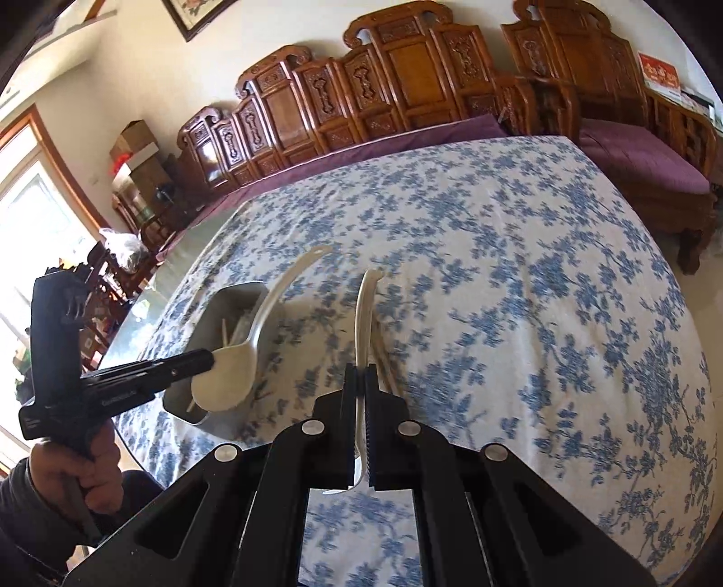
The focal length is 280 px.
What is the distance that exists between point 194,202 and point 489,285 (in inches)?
82.31

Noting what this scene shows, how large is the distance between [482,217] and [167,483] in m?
0.586

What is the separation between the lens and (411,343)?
27.5cm

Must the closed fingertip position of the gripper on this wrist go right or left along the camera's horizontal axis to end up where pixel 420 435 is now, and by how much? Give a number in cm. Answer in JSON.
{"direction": "right", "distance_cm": 1.7}

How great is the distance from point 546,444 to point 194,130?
2.184 metres

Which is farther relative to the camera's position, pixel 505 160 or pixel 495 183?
pixel 505 160

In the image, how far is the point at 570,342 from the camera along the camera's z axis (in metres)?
0.203

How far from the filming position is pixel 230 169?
151.5 centimetres

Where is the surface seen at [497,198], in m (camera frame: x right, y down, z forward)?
(0.211, -0.163, 0.369)

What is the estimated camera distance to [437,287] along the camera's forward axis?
30.8cm

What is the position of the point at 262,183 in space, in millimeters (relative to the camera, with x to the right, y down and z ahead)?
(-535, -670, 1364)

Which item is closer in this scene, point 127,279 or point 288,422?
point 288,422

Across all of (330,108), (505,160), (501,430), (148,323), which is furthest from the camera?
(330,108)

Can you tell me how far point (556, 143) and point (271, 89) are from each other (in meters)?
1.382

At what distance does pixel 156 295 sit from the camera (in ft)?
2.267

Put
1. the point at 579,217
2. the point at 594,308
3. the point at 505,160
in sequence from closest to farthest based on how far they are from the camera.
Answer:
the point at 594,308 → the point at 579,217 → the point at 505,160

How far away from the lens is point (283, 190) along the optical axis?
0.751m

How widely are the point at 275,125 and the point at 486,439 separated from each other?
63.86 inches

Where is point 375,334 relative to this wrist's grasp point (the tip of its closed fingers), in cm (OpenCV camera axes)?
(1.5, -0.5, 17.1)

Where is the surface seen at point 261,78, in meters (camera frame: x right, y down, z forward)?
(-0.528, -1.220, 1.057)

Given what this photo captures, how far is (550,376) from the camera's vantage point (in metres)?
0.195

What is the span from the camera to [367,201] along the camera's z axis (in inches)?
19.78

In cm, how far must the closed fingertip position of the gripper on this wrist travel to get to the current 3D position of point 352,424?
4.5

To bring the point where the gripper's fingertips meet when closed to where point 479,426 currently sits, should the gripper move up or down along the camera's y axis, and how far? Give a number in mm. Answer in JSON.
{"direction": "down", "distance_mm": 63}

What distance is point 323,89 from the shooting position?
1051 millimetres

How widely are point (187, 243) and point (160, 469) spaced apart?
83.7 centimetres

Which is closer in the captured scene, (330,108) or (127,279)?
(330,108)
